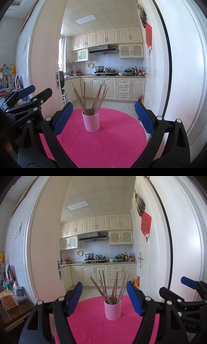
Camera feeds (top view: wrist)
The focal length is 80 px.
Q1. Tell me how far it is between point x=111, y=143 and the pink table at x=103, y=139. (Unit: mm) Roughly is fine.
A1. 42

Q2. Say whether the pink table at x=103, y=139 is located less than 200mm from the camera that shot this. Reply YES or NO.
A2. NO

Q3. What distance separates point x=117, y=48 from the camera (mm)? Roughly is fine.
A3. 2370

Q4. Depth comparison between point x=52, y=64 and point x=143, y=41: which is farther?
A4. point x=143, y=41

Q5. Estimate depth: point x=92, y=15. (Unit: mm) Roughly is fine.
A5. 1418

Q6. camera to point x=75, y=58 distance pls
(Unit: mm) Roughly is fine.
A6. 2862

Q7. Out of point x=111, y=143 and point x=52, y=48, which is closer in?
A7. point x=111, y=143

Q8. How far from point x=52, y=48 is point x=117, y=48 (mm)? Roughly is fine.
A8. 2178

